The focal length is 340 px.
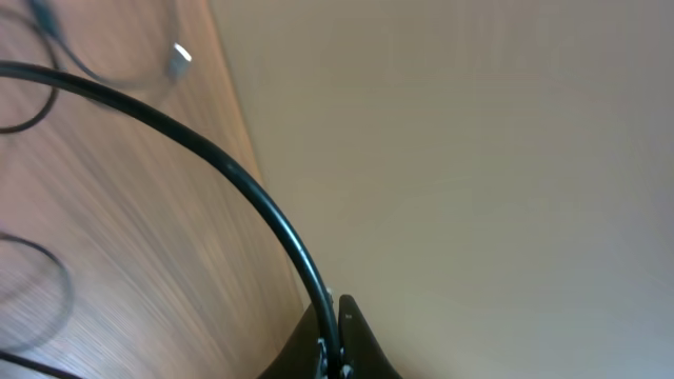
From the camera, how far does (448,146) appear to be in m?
0.43

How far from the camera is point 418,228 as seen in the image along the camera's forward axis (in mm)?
543

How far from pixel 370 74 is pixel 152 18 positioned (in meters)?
0.27

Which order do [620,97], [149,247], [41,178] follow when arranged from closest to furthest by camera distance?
[620,97] → [41,178] → [149,247]

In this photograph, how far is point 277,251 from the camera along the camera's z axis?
0.77 metres

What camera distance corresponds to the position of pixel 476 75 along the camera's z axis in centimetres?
35.5

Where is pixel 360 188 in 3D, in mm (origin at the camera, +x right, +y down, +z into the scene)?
(36, -2, 542)

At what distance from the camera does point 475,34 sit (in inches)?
13.02

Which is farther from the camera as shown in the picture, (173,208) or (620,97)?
(173,208)

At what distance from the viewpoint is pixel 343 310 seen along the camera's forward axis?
0.08m

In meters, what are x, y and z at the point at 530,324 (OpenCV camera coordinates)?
(0.330, 0.230, 0.579)

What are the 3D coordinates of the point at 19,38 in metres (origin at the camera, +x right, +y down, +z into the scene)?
(-0.285, -0.136, 0.304)

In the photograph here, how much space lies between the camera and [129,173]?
420mm

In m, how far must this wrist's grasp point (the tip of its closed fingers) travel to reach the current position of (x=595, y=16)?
0.34

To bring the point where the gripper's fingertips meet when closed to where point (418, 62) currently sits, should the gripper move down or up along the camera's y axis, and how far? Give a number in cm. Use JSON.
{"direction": "up", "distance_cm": 17.4}

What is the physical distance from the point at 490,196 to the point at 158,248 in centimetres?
46.2

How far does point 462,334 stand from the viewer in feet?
2.23

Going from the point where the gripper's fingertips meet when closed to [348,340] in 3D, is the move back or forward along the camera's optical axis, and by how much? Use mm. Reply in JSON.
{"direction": "back", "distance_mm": 29}

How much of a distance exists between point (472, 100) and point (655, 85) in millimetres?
152

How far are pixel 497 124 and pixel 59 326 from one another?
542mm

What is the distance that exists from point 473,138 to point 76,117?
0.44 metres

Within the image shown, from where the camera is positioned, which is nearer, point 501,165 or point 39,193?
point 39,193

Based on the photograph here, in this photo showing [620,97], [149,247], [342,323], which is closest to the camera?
[342,323]

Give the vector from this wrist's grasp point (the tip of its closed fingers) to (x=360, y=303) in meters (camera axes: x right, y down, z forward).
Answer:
(0.053, 0.225, 0.683)

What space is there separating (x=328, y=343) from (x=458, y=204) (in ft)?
1.45

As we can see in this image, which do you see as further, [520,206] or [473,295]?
[473,295]

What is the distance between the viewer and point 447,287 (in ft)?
2.00
